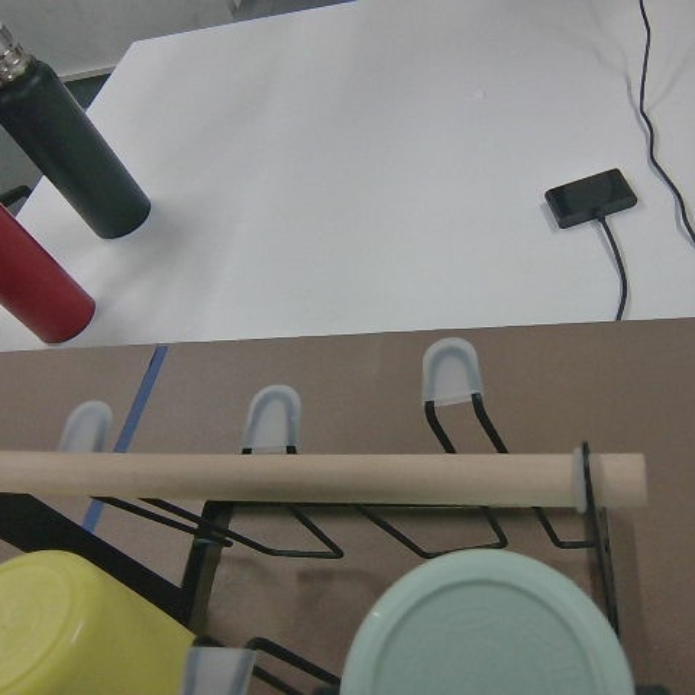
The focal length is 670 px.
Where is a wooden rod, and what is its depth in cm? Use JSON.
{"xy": [436, 478], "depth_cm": 20.8}
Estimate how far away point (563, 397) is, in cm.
41.3
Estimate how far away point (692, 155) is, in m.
0.667
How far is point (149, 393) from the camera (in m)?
0.493
